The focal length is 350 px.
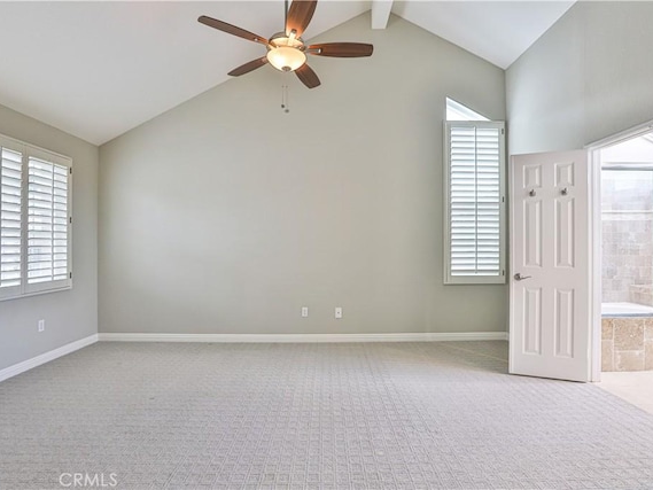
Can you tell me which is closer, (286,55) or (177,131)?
(286,55)

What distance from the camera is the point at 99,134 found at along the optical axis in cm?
447

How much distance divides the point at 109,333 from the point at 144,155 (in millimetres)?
2402

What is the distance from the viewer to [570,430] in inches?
97.1

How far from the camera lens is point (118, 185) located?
15.4ft

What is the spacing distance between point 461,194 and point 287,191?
228 cm

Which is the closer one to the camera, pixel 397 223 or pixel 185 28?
pixel 185 28

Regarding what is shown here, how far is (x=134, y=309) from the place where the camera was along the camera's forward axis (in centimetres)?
471

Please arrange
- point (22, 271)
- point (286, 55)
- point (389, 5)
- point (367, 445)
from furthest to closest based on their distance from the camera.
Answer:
1. point (389, 5)
2. point (22, 271)
3. point (286, 55)
4. point (367, 445)

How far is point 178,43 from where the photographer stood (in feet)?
12.2

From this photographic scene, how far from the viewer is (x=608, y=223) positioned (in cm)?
419

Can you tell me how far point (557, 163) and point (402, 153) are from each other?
181 cm

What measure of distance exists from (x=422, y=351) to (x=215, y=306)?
2698 millimetres

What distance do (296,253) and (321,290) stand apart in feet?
1.97

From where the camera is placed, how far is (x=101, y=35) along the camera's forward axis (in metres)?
3.20

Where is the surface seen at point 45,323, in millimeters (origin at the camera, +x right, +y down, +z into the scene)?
(-3099, 862, 3913)

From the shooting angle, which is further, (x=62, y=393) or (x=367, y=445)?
(x=62, y=393)

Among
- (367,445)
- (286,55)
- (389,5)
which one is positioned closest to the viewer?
(367,445)

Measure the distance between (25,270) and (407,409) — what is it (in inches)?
154

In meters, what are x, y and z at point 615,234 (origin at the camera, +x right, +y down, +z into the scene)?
(3.45, -0.12, 4.22)

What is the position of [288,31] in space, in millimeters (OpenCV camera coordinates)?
(-285, -1607, 2673)

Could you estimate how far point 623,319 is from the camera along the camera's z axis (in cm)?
355

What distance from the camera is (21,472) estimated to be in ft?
6.69
